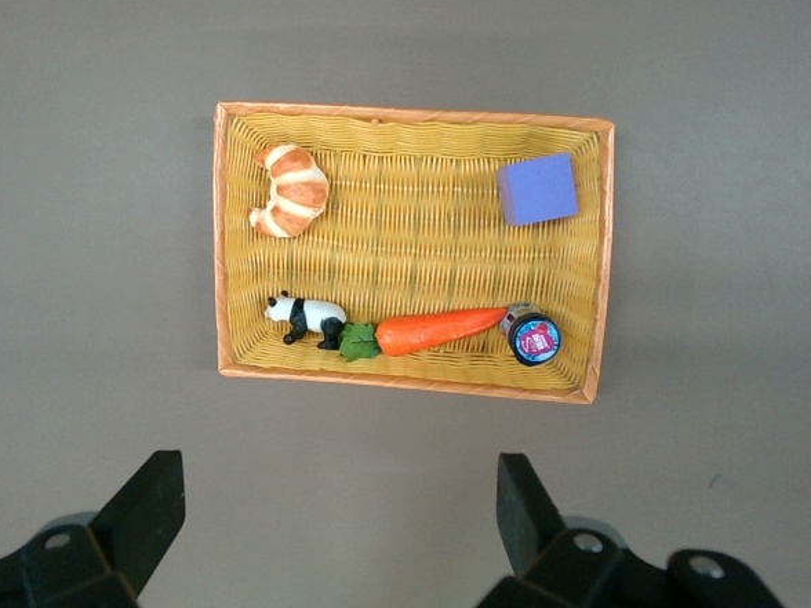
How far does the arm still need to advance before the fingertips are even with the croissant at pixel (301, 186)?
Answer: About 40.2 cm
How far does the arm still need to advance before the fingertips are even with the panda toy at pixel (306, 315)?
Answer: About 42.3 cm
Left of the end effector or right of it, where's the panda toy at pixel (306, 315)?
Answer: Left
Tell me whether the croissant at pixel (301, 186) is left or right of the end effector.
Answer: Left
